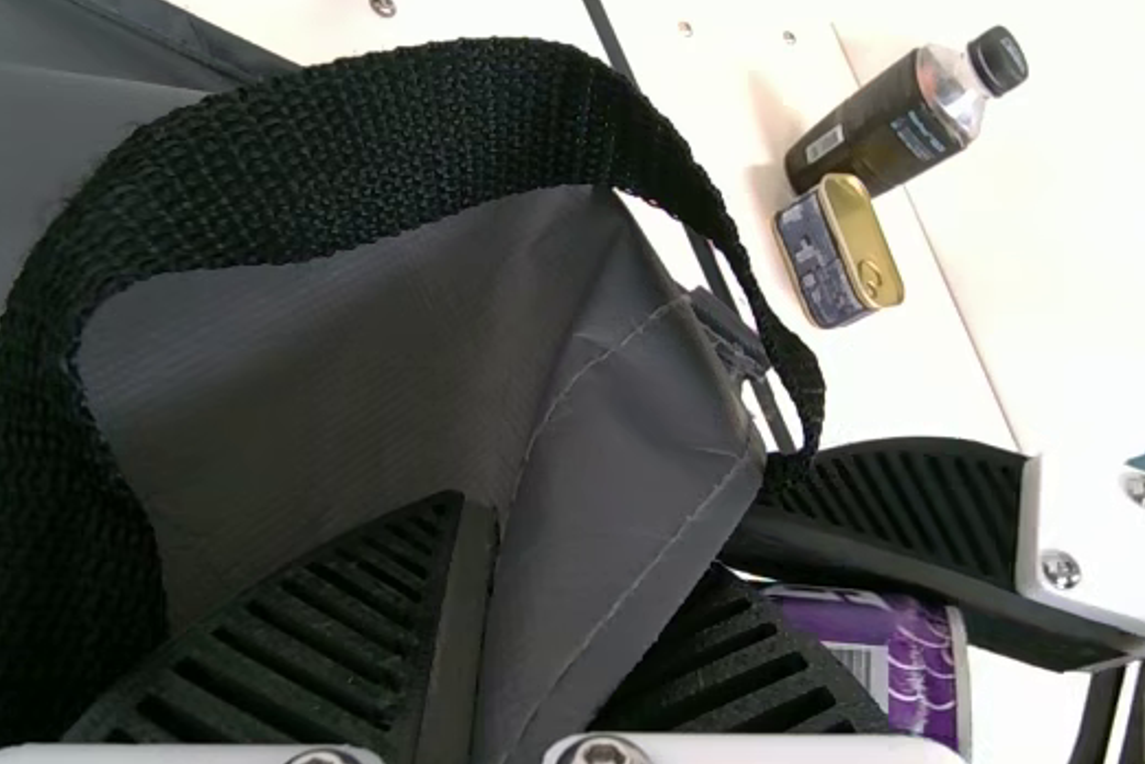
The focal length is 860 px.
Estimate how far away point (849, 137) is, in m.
0.592
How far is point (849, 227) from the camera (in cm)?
57.5
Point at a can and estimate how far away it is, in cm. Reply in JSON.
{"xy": [832, 242], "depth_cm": 56.9}
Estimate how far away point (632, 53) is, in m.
0.567
